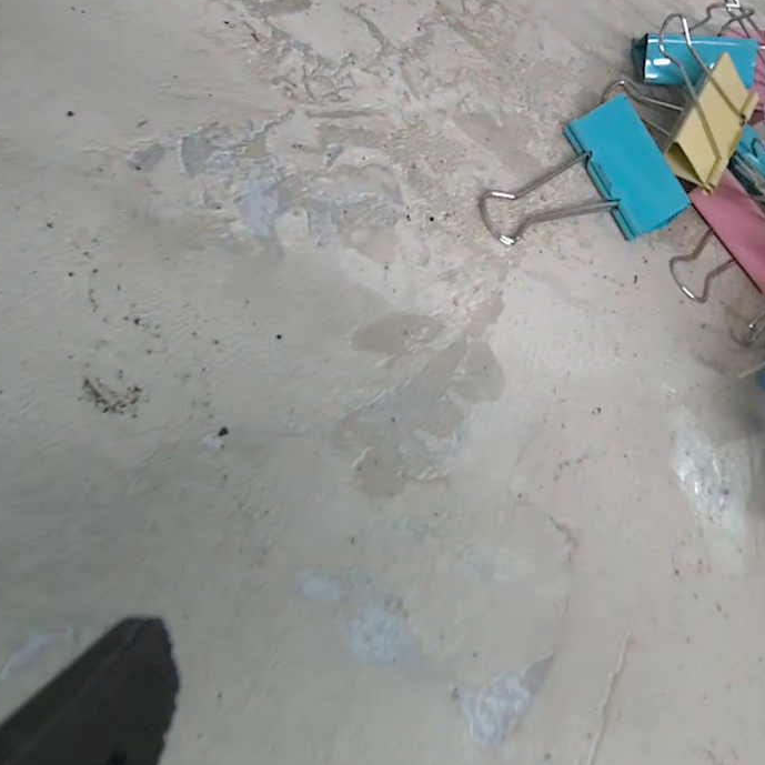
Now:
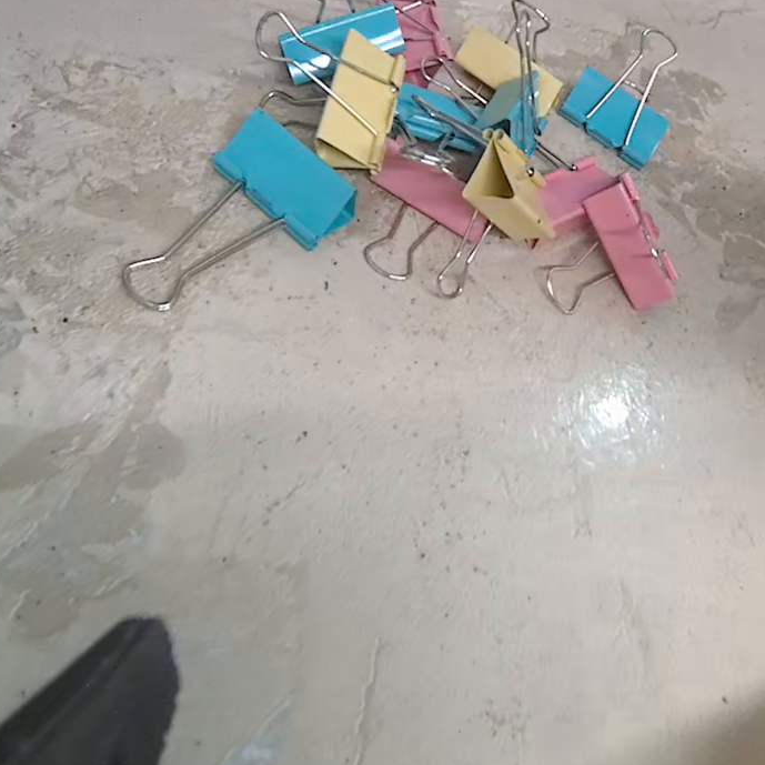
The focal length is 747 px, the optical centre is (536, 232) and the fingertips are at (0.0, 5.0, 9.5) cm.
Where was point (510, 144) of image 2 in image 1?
out of view
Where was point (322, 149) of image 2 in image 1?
[672, 154]
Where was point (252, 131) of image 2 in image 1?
[609, 112]
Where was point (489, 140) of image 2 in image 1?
out of view
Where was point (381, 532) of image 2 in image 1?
[647, 532]
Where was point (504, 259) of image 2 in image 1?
out of view
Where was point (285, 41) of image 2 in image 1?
[651, 40]
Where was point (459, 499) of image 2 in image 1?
[714, 533]
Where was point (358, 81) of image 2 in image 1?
[719, 104]
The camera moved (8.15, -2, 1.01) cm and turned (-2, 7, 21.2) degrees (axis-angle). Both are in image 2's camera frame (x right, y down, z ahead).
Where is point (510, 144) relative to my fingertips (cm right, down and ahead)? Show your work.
In image 1: out of view, so can't triangulate
Depth ≈ 28.2 cm
Right of the camera ≈ -1.0 cm
Down from the camera ≈ -3.1 cm
Offset = (right, down, depth) - fingertips = (-1.0, -3.1, 28.2) - (0.0, 5.0, 9.5) = (-1.0, -8.1, 18.7) cm
If I closed now, would that point be between the fingertips? no
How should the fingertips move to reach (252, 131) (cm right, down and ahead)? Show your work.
In image 1: (609, 112)
Lens distortion: small
Without the rotation = (609, 112) rotated by (2, -7, -21.2) degrees = (466, 84)
Disparity in x = 466 - 252 = 214 px
Pixels from centre = 466 - 536 = -70 px
Depth = (focal length · move right - pixels from centre · move ahead) / disparity = (747 · 8.15 - (-70) · 1.01) / 214 = (6088.05 - (-70.7)) / 214 = 6158.75 / 214 = 28.8 cm
Right of the camera ≈ -10.9 cm
Down from the camera ≈ -3.6 cm
Offset = (right, down, depth) - fingertips = (-10.9, -3.6, 28.8) - (0.0, 5.0, 9.5) = (-10.9, -8.6, 19.3) cm
If I closed now, would that point be between the fingertips? no
